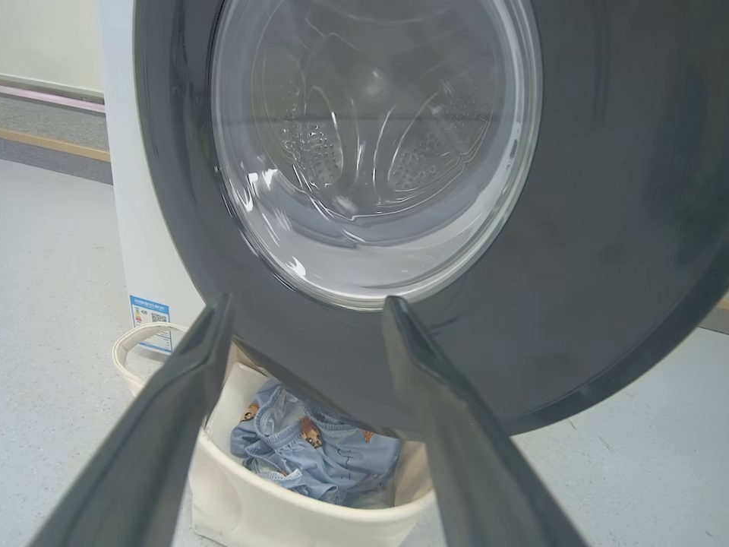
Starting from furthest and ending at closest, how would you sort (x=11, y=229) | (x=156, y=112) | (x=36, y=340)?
(x=11, y=229), (x=36, y=340), (x=156, y=112)

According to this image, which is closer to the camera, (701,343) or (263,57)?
(263,57)

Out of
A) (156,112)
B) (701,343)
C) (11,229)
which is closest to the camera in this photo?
(156,112)

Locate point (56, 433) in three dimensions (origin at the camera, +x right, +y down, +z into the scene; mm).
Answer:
(-456, 240, 500)

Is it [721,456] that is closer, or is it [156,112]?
[156,112]

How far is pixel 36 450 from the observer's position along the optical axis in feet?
1.548

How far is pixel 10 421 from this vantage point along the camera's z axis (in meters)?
0.493

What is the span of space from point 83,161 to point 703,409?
1.895 meters

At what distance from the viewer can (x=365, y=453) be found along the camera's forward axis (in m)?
0.417

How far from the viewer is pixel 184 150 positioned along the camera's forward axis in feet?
1.273

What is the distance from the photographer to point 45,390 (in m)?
0.549

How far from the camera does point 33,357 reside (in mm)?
591

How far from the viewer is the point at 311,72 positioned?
0.386 m

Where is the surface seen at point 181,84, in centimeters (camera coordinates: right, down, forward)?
(-18.5, -19.3, 35.7)

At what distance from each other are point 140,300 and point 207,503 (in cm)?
32.8

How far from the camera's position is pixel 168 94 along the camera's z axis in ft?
1.158

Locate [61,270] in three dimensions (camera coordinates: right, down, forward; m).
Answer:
(-0.700, -0.006, 0.786)

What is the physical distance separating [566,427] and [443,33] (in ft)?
2.386

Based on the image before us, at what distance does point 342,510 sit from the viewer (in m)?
0.318

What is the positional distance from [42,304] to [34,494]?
16.48 inches

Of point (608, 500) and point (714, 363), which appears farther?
point (714, 363)

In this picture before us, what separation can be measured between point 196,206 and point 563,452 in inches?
29.04

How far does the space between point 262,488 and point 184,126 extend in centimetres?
36.6
